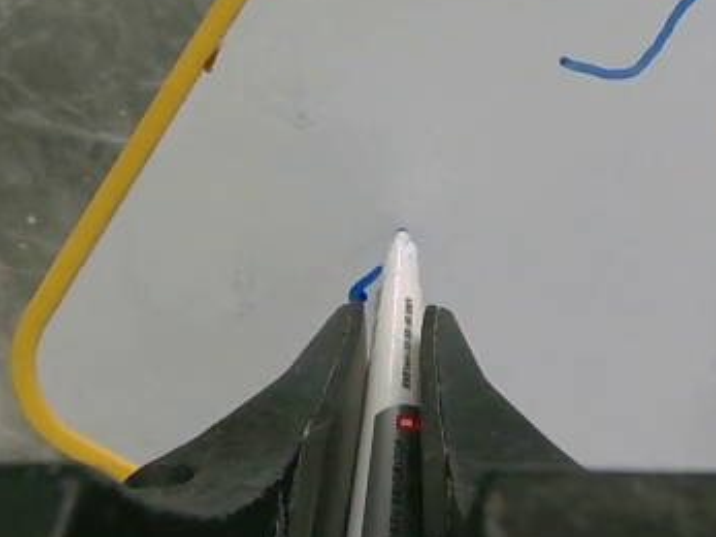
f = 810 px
Of the surface at (279, 335) and the surface at (277, 529), the lower depth value goes to the surface at (277, 529).
Of the surface at (240, 461) and the surface at (333, 381), the lower depth value goes to the surface at (240, 461).
Of the surface at (62, 496) and the surface at (605, 376), the lower depth value goes to the surface at (62, 496).
The camera is separated from the surface at (700, 48) by 204 millimetres.
The actual distance between the surface at (605, 376) and the surface at (333, 381) is close to 121 millimetres.
The surface at (277, 529) and the surface at (240, 461) are 20 millimetres apart.
The surface at (279, 335) and the surface at (62, 496) sit about 168 millimetres from each other.
